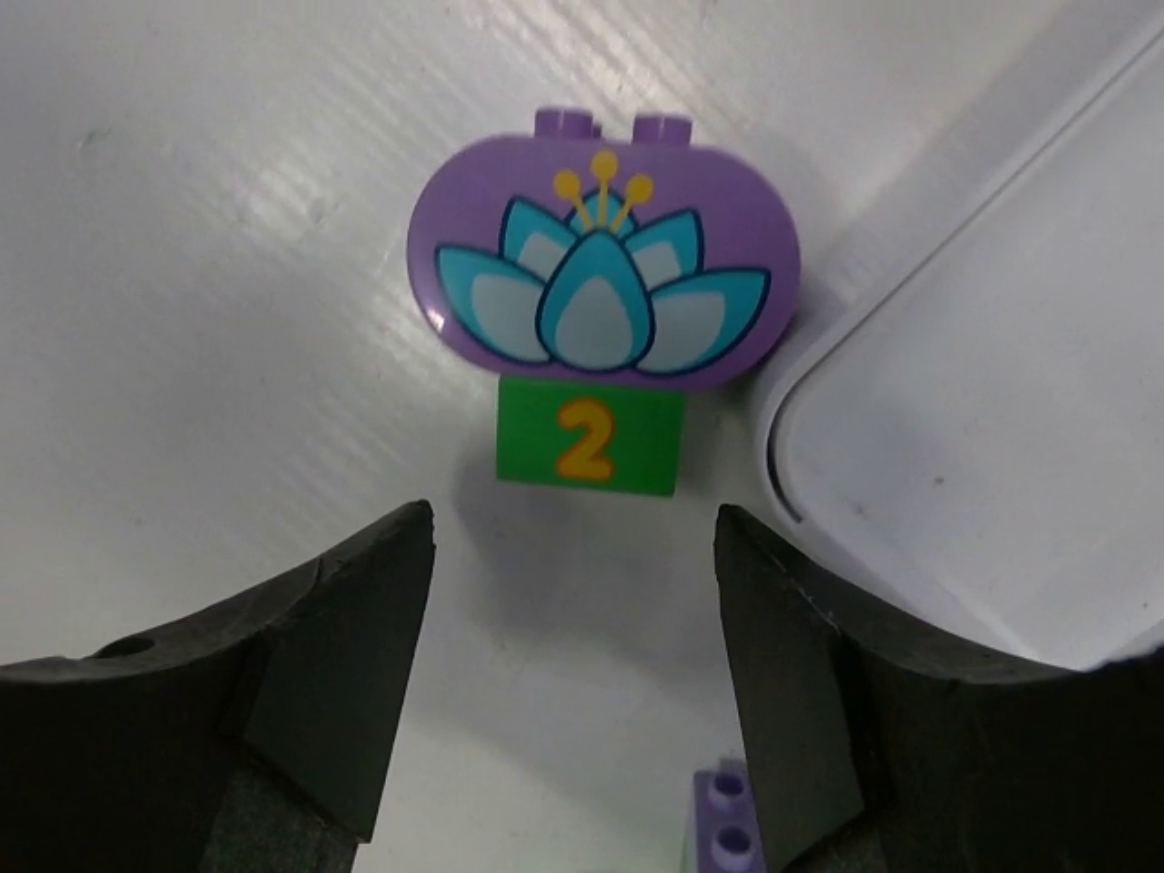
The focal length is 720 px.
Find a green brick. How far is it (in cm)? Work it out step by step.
Pixel: (555, 441)
Opposite edges: (497, 428), (678, 444)
Size in pixels = √((678 - 497)² + (444 - 428)²) = 182 px
Physical size ≈ 3.1 cm
Distance = focal length · physical size / size in pixels = 720 · 3.1 / 182 = 12.3 cm
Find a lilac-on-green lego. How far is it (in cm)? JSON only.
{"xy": [724, 828], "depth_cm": 16.1}
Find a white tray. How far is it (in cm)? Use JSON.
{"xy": [959, 417], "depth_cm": 14.1}
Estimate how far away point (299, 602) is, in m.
0.09
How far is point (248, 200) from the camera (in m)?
0.15
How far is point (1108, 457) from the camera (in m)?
0.14
